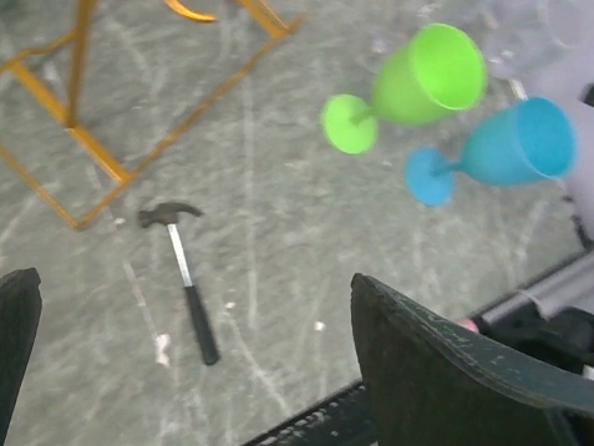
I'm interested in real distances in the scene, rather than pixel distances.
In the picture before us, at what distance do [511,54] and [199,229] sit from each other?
387mm

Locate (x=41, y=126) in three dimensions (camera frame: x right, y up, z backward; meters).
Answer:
(-0.249, 0.095, -0.494)

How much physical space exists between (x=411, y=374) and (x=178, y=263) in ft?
1.487

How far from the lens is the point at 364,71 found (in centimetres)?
68.6

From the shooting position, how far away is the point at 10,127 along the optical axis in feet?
1.573

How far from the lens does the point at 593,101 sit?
1.308 ft

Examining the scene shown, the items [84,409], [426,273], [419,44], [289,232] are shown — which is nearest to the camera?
[84,409]

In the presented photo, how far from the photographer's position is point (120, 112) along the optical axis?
1.748 ft

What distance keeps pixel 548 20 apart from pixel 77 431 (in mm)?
605

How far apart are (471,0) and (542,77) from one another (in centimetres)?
32.9

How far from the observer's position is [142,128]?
541 mm

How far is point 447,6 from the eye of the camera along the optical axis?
1.875 feet

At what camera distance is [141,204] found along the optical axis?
528 millimetres

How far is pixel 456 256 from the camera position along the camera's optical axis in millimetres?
705

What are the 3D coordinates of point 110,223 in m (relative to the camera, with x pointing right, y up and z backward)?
(-0.185, -0.001, -0.511)

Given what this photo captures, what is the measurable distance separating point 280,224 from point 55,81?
0.279 meters

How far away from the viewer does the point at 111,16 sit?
54.4 cm

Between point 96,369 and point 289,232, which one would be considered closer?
point 96,369

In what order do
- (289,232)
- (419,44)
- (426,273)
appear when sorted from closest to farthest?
(419,44) < (289,232) < (426,273)

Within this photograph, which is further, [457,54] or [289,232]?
[289,232]

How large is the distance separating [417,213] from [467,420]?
0.618 m

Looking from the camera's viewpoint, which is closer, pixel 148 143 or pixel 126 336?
pixel 126 336

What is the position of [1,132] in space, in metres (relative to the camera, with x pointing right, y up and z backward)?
(-0.280, 0.086, -0.475)
